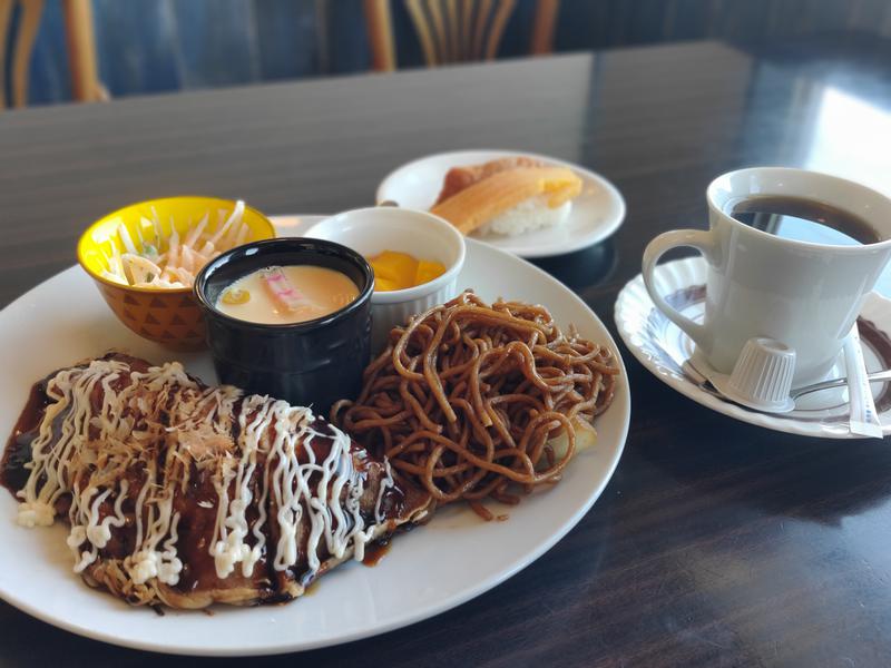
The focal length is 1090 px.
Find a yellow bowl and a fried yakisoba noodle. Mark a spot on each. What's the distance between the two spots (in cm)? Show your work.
Yellow bowl: pixel (157, 302), depth ≈ 48.0 cm
Fried yakisoba noodle: pixel (479, 399), depth ≈ 44.7 cm
Offset in the image plane ≈ 14.7 cm
Depth offset = 48.0 − 44.7 = 3.3 cm
Straight-line distance = √(offset in the image plane² + depth offset²) = √(14.7² + 3.3²) = 15.1 cm
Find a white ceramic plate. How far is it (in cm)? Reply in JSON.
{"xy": [530, 244], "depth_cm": 62.6}
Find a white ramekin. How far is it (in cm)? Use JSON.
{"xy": [401, 239], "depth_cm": 54.7}
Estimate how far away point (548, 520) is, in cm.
41.0
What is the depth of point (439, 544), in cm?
40.8
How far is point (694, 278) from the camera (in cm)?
54.3
